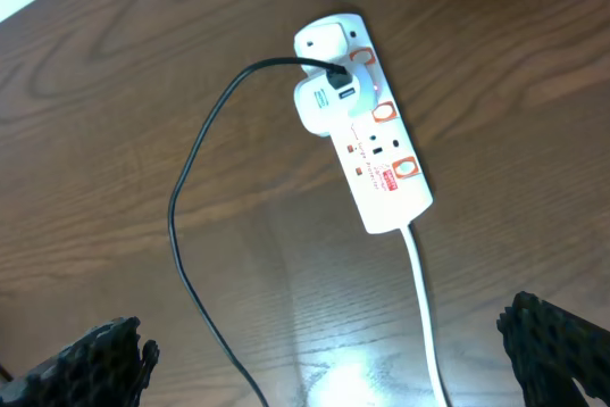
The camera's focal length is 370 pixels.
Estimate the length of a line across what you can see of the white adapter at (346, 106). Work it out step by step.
Physical span ≈ 20.6 cm
Opposite edges: (313, 23), (395, 229)
Span in pixels = √((395 − 313)² + (229 − 23)²) = 222 px
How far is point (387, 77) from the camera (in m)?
0.36
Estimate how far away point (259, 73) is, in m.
0.39
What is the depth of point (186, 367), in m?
0.42
